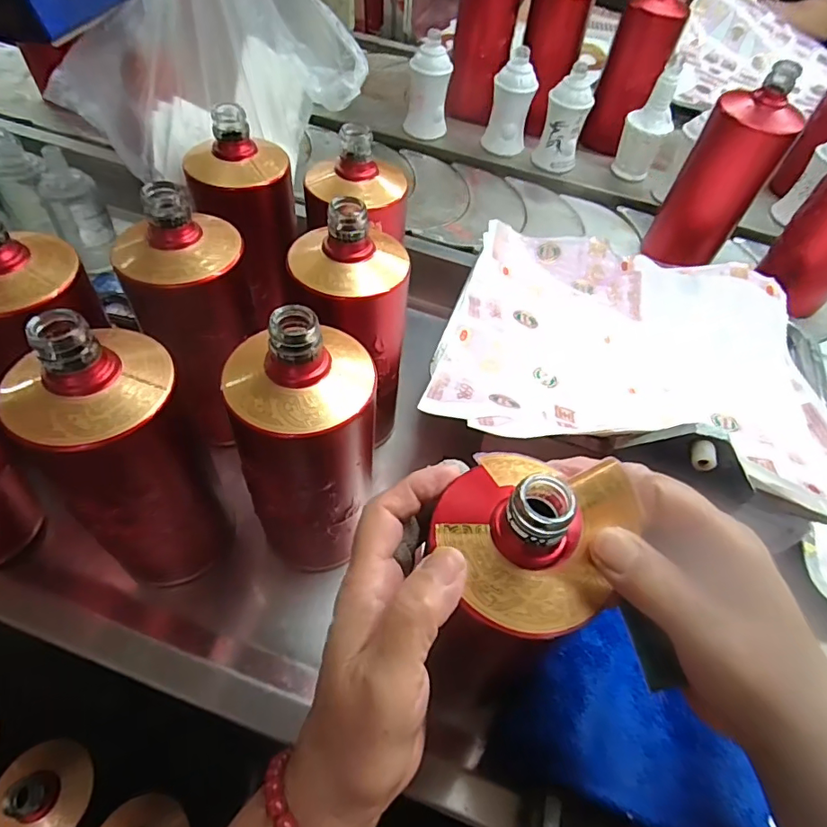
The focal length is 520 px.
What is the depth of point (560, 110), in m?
0.663
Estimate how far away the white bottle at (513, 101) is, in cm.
70.3
